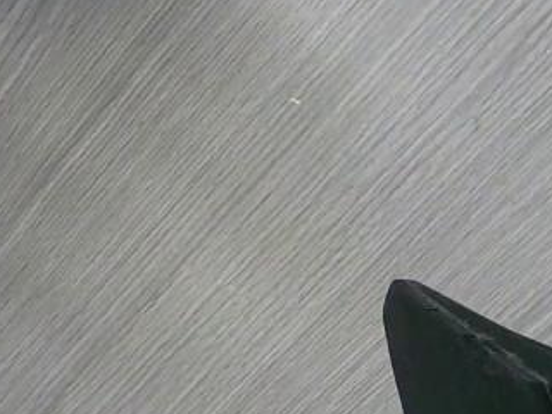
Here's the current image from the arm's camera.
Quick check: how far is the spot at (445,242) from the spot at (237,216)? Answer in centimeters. 8.7 centimeters.
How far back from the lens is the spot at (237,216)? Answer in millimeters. 275 millimeters.
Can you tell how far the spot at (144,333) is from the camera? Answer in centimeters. 28.8 centimeters.
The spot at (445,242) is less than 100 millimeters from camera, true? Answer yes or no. No.
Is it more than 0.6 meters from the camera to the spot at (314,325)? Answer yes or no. No.
